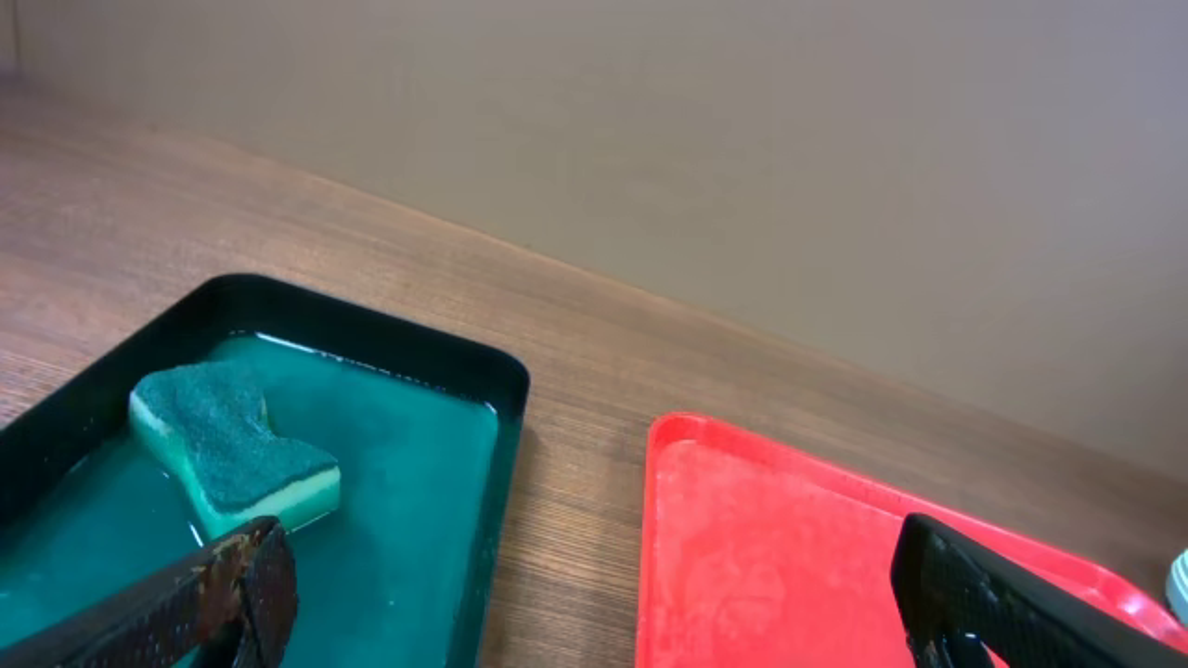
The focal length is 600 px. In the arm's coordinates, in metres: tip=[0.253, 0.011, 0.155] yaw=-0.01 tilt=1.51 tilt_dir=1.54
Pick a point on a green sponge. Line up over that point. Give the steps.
Green sponge: pixel (253, 474)
Going straight down, the gripper lands: below the image
Error right in the image ≈ -0.098 m
Error up in the image ≈ 0.118 m
Image right, in the arm's axes = (cos(yaw), sin(yaw)) = (cos(-0.01), sin(-0.01)) = (1.000, -0.010)
Image up, in the arm's axes = (-sin(yaw), cos(yaw)) = (0.010, 1.000)
Move = error right × image right + error up × image up = -0.098 × (1.000, -0.010) + 0.118 × (0.010, 1.000) = (-0.097, 0.119) m
Goal = tip + move = (0.253, 0.011) + (-0.097, 0.119) = (0.156, 0.130) m
Distance to move = √((-0.097)² + 0.119²) = 0.154 m
Lined up before the move (within 0.02 m)? 0.154 ≥ 0.02, so no
